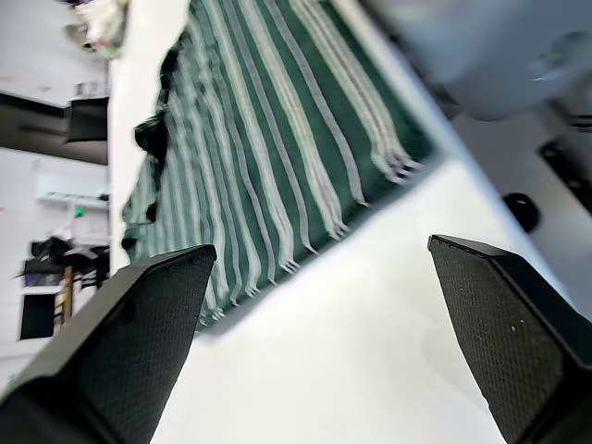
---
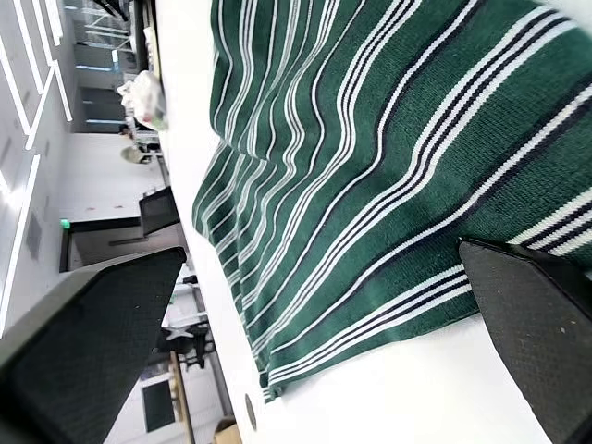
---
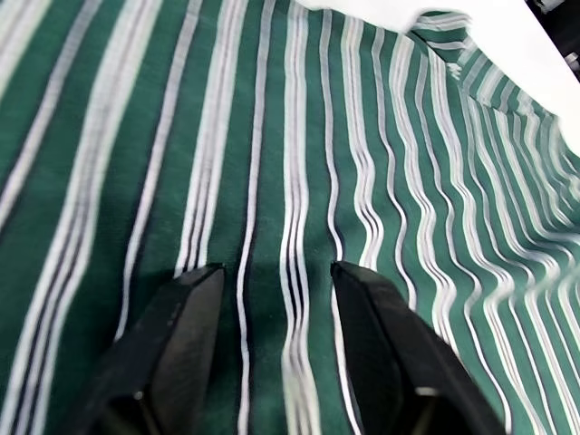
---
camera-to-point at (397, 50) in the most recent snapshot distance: 0.199 m
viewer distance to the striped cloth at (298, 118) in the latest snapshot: 0.142 m
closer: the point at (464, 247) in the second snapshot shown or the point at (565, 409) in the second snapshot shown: the point at (565, 409) in the second snapshot shown
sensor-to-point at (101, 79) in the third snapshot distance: 0.101 m
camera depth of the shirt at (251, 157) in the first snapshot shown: 0.204 m
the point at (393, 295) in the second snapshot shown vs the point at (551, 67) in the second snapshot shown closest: the point at (551, 67) in the second snapshot shown
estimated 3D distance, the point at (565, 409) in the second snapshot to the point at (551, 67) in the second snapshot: 0.088 m
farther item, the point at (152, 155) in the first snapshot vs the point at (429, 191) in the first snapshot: the point at (152, 155) in the first snapshot
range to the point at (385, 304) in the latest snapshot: 0.069 m
